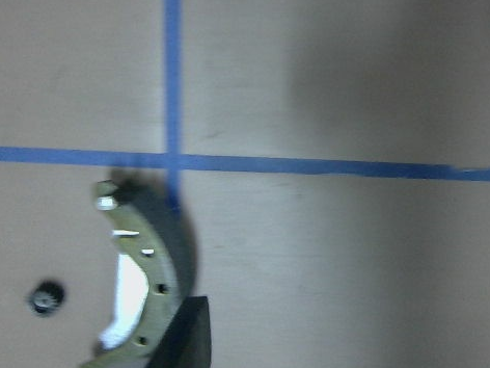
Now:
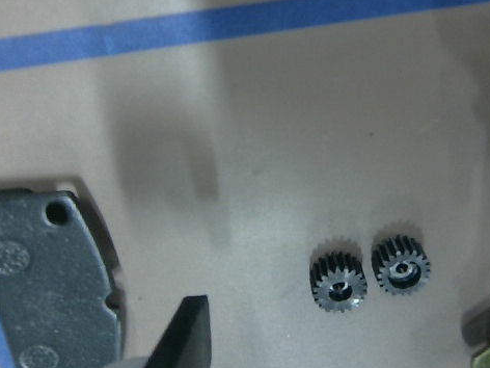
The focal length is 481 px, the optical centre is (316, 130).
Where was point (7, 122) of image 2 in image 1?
out of view
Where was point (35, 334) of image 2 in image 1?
out of view
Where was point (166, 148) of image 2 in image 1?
out of view
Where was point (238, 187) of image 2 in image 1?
out of view
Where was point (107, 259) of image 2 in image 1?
out of view
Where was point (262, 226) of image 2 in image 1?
out of view
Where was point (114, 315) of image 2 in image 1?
out of view
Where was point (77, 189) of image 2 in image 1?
out of view
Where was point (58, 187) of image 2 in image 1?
out of view
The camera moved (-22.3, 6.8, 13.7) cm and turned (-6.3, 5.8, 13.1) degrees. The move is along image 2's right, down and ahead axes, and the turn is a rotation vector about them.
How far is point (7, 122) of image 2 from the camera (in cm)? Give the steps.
Match in image 1: out of view, so can't triangulate
Depth ~ 15.9 cm
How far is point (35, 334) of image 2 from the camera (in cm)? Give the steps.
Match in image 1: out of view, so can't triangulate
Depth ~ 17.8 cm
